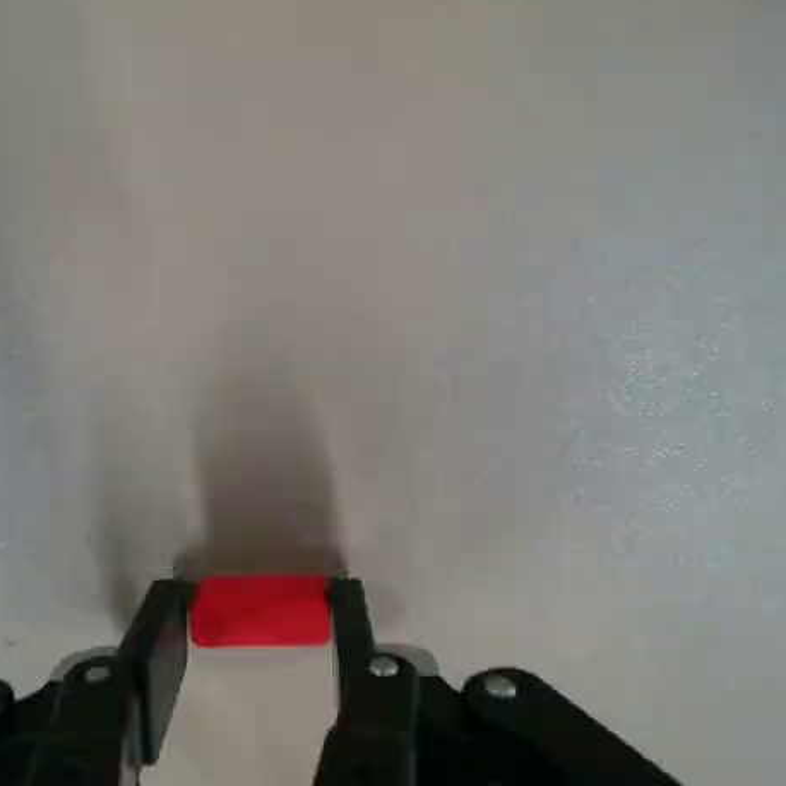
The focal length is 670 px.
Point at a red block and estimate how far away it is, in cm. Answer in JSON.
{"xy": [240, 610], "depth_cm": 14.7}
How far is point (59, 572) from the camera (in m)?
0.16
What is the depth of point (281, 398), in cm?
15.1
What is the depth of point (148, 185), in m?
0.14
